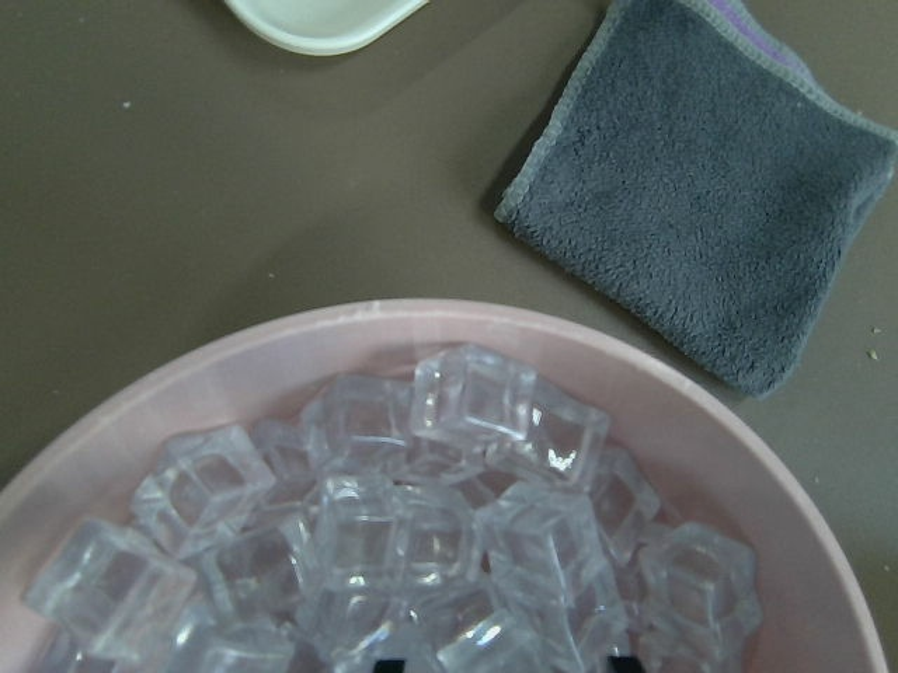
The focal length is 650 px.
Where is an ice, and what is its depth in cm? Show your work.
Position in the image: (211, 477)
Edge pixels: (163, 458), (244, 520)
Span in pixels = sqrt((244 - 163)^2 + (520 - 458)^2) = 102 px
Actual span ≈ 2.4 cm
Distance = focal length * actual span / span in pixels = 650 * 2.4 / 102 = 15.3 cm
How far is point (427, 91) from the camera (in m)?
0.237
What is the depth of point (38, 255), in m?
0.210
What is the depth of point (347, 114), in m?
0.232
